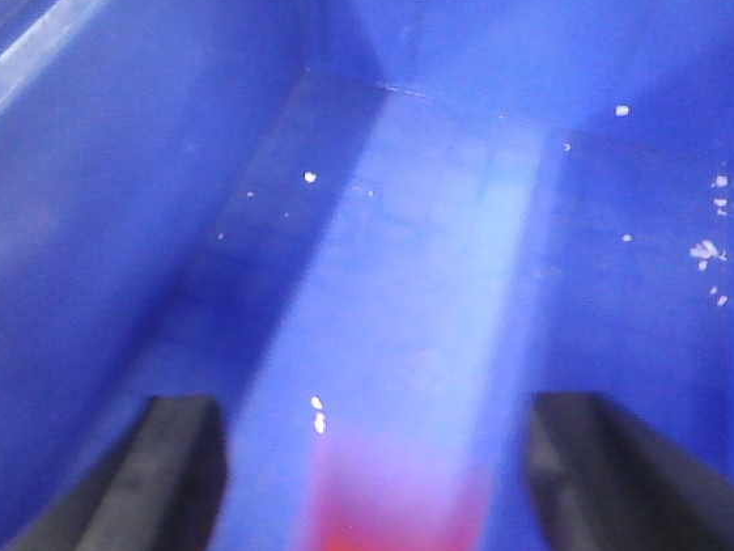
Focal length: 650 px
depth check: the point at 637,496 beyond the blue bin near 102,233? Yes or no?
No.

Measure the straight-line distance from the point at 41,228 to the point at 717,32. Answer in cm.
Just about 37.8 centimetres.

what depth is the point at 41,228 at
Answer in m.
Roughly 0.257 metres from the viewpoint.

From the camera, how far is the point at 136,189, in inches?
12.2 inches or so.

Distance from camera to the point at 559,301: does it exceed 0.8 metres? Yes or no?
No.

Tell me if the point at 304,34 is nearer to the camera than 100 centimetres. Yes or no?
Yes.

